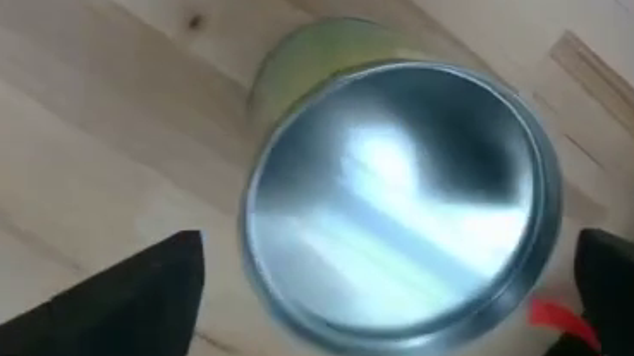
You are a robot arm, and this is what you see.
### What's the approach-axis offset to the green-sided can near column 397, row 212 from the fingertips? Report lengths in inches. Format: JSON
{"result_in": 0.6}

